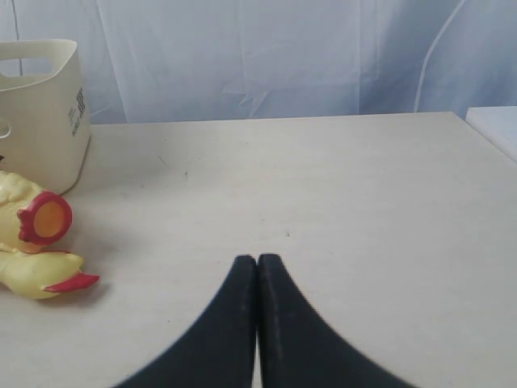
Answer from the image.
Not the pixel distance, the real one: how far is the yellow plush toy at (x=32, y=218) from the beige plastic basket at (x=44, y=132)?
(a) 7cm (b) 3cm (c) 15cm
c
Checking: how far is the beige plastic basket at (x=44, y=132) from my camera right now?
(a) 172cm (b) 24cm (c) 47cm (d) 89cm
c
